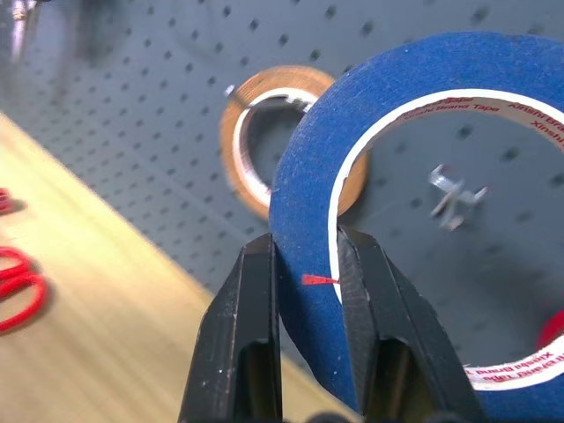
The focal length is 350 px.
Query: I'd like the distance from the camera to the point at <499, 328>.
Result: Depth: 201 millimeters.
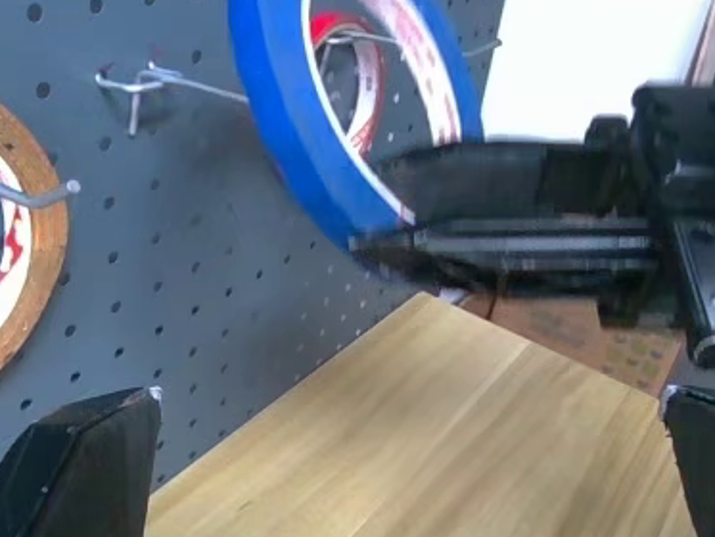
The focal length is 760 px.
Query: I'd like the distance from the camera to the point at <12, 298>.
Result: Depth: 249 millimeters.
